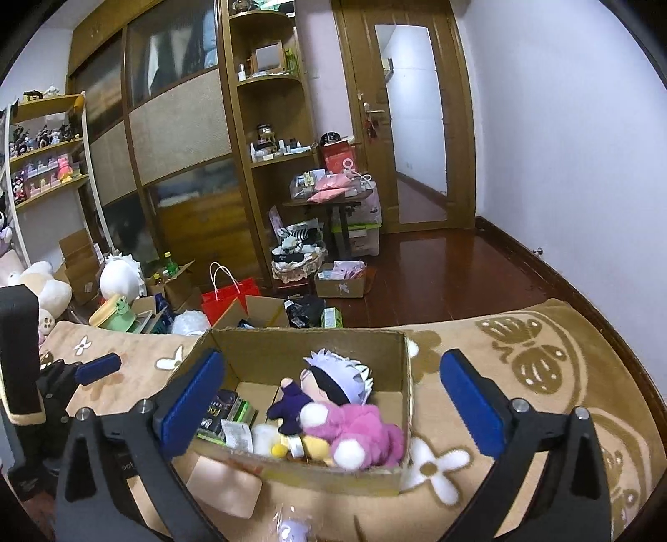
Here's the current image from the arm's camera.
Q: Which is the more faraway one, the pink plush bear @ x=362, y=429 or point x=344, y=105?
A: point x=344, y=105
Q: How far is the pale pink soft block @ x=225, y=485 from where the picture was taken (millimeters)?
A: 169
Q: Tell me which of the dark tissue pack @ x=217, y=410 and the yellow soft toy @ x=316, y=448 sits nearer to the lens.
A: yellow soft toy
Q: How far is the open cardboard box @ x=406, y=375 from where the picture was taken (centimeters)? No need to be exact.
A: 21
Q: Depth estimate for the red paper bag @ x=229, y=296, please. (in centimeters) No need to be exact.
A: 92
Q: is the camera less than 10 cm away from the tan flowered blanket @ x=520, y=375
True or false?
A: False
